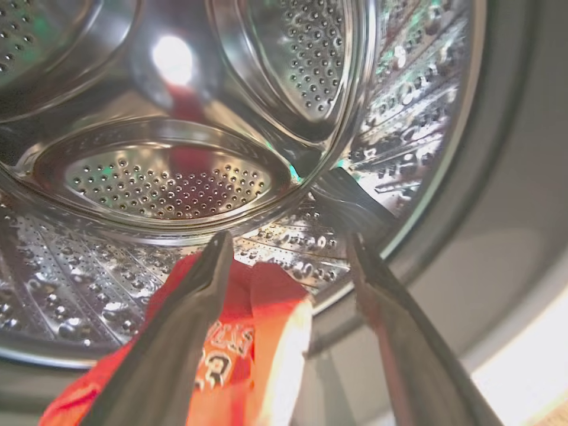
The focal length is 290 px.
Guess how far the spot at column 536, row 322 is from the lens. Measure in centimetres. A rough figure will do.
14 centimetres
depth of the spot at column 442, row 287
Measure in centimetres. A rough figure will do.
15 centimetres
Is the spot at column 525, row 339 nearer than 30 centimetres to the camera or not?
Yes
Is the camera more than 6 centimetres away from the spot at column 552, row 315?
Yes
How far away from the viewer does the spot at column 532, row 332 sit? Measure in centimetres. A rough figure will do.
15 centimetres
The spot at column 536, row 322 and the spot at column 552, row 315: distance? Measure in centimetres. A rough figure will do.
1 centimetre
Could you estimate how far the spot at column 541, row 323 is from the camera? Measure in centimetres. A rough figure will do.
14 centimetres
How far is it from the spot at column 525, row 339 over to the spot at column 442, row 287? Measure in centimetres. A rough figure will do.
6 centimetres
